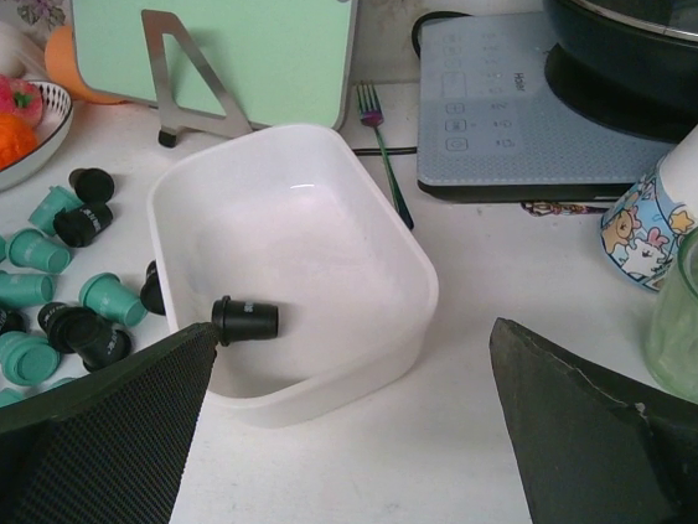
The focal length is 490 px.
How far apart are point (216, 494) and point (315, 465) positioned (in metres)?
0.061

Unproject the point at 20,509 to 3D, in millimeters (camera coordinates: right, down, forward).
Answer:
(-44, 33, 64)

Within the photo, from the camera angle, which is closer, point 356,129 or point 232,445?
point 232,445

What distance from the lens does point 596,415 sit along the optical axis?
0.084 m

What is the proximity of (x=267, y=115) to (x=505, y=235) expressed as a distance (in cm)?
23.5

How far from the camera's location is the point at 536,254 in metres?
0.377

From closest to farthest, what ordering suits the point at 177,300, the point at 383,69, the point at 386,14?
1. the point at 177,300
2. the point at 386,14
3. the point at 383,69

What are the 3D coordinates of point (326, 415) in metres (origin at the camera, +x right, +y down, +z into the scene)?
(-0.014, 0.099, 0.310)

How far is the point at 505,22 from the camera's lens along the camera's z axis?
519mm

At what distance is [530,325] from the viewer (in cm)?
33.6

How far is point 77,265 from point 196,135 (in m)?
0.193

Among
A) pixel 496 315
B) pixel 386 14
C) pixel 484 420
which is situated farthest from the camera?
pixel 386 14

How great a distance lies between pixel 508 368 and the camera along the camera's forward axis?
0.431 feet

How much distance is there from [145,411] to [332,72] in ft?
1.172

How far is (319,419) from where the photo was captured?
0.310 metres

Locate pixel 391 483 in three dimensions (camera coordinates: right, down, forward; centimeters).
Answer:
(2.4, 12.9, 27.8)

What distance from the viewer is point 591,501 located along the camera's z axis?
0.086 meters

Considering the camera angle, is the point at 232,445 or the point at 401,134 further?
the point at 401,134

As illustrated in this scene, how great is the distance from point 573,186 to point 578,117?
0.079 m

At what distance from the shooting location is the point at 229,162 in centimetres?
42.0

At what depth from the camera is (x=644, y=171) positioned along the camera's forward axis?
35.2 centimetres

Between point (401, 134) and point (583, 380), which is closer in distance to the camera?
point (583, 380)

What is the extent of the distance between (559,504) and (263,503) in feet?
0.726
